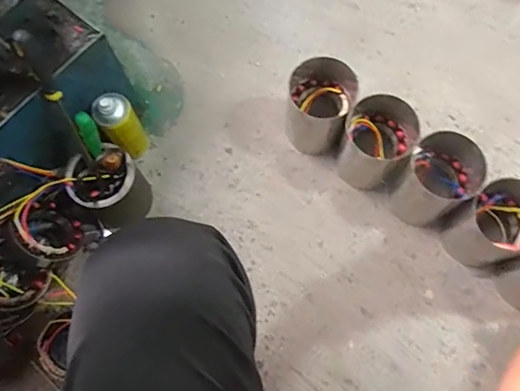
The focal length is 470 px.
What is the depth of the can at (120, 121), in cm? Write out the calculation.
Opposite edges: (98, 96), (145, 152)
True size ≈ 13.3 cm
Size in the image = √((145 - 98)² + (152 - 96)²) = 73 px
Distance = focal length × true size / size in the image = 470 × 13.3 / 73 = 85.6 cm
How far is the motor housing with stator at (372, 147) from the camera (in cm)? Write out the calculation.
Opposite edges: (377, 94), (376, 188)
True size ≈ 17.0 cm
Size in the image = √((377 - 376)² + (188 - 94)²) = 94 px
Distance = focal length × true size / size in the image = 470 × 17.0 / 94 = 85.0 cm
